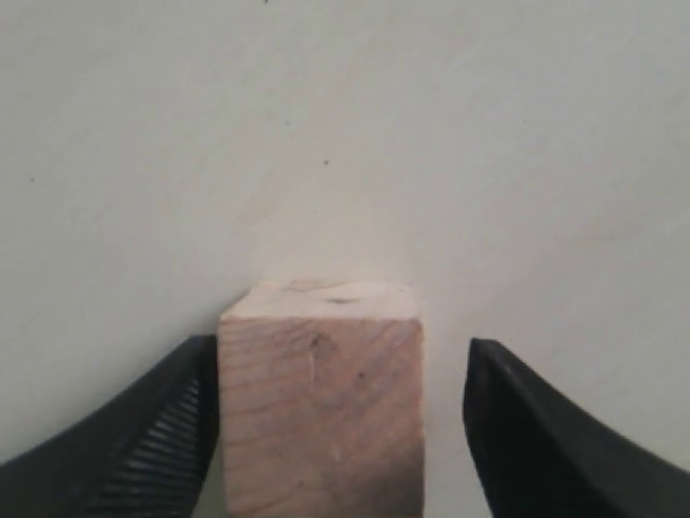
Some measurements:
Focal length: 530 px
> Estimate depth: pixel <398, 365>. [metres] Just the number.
0.097
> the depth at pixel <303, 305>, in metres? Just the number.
0.108
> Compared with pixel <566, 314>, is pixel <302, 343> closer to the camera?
yep
